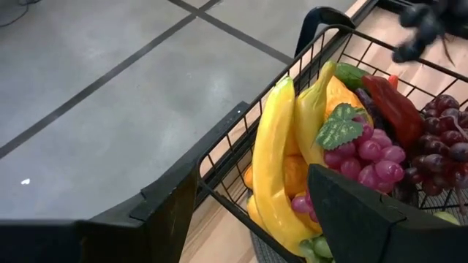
[request] Report the longest visible dimension of the red pepper.
[A] 8 centimeters
[B] 22 centimeters
[C] 13 centimeters
[reply] A
